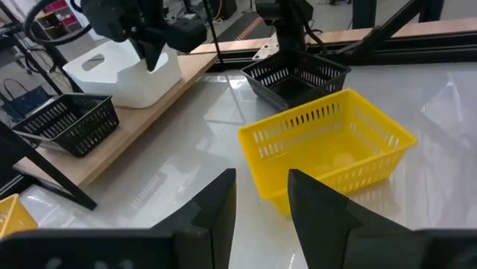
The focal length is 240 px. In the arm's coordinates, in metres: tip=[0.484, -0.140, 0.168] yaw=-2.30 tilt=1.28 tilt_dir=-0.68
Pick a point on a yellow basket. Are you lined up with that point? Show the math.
Yellow basket: pixel (327, 146)
Where the gripper would land, going straight down: below the image
Error right in the image ≈ 0.084 m
Error up in the image ≈ 0.181 m
Image right, in the arm's axes = (cos(yaw), sin(yaw)) = (cos(-2.30), sin(-2.30)) = (-0.666, -0.746)
Image up, in the arm's axes = (-sin(yaw), cos(yaw)) = (0.746, -0.666)
Move = error right × image right + error up × image up = 0.084 × (-0.666, -0.746) + 0.181 × (0.746, -0.666) = (0.079, -0.183) m
Target = tip + move = (0.484, -0.140) + (0.079, -0.183) = (0.563, -0.323) m
Distance to move = √(0.079² + (-0.183)²) = 0.199 m
Lined up (within 0.02 m)? 0.199 ≥ 0.02, so no
